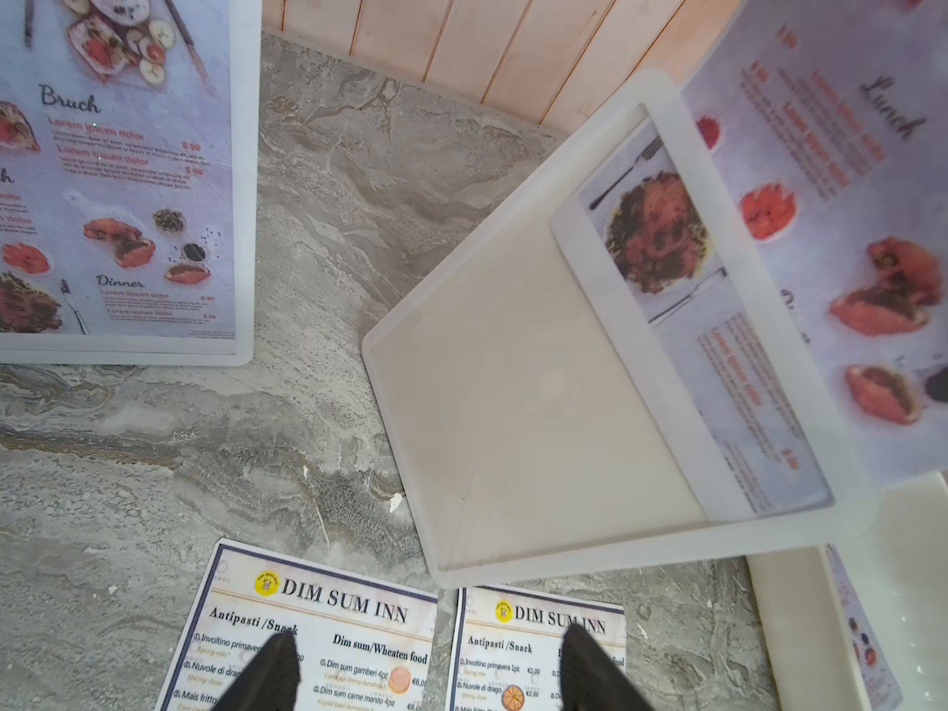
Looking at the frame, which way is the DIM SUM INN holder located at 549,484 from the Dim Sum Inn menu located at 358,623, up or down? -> Up
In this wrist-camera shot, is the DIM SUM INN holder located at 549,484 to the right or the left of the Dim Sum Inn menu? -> Right
